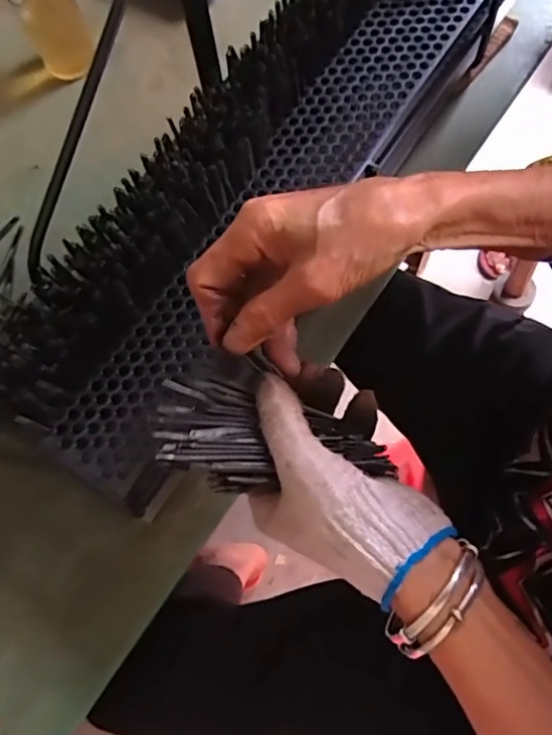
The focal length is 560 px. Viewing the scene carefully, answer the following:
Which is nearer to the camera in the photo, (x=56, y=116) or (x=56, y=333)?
(x=56, y=333)

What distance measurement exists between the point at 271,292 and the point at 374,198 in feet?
0.231

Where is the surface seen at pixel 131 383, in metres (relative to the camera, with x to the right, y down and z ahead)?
(-0.097, 0.011, 0.386)

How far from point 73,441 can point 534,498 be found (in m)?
0.304

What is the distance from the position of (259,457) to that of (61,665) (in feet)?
0.785

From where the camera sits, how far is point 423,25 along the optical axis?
46.1cm

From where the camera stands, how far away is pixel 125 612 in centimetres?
41.2

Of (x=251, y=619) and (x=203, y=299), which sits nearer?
(x=203, y=299)

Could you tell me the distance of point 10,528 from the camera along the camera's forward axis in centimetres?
44.6

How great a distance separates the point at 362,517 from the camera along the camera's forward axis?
0.892 feet

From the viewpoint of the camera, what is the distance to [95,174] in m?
0.556

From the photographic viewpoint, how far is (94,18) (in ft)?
2.009

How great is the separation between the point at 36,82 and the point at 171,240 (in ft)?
1.124

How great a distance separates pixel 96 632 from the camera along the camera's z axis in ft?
1.347

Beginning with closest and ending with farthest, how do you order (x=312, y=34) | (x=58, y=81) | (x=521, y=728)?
1. (x=521, y=728)
2. (x=312, y=34)
3. (x=58, y=81)

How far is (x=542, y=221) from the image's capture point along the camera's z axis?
0.325 meters

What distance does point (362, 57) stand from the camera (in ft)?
1.504

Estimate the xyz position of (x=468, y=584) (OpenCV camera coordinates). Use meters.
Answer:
(0.094, 0.106, 0.272)

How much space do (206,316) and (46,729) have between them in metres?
0.314

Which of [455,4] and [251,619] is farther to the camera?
[251,619]

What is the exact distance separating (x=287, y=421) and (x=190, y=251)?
16.9 centimetres

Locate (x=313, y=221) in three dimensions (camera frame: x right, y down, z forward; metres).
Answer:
(0.019, -0.072, 0.279)

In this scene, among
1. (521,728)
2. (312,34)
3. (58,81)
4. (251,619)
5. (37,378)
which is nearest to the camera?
(521,728)
